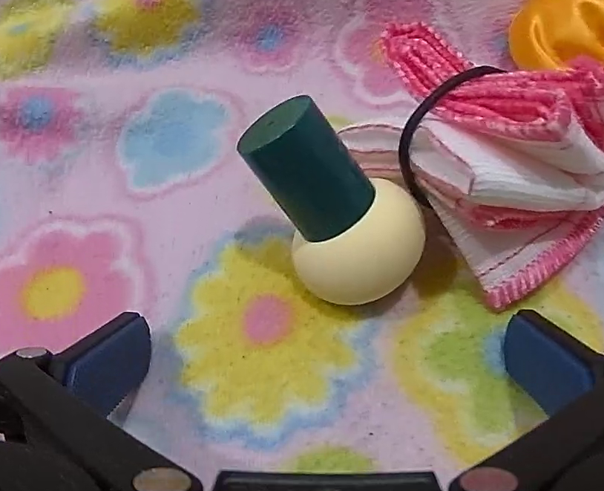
Prompt: Which is farther from the spot the photo was taken from, the point at 519,91 or the point at 125,131? Answer in a sentence.
Response: That's the point at 125,131.

Prompt: What's the spatial distance between the point at 289,364 and the point at 538,204 in m? A rough figure will do. Tell me briefly.
Response: Estimated: 0.08 m.

Prompt: Guess how far the point at 289,364 is from the lens. Answer in m. A rough figure will do. Answer in a sentence.
Response: It's roughly 0.14 m from the lens.

Prompt: Is it the point at 536,356 or the point at 565,464 that's farther from the camera? Answer in a sentence.
Response: The point at 536,356 is farther.

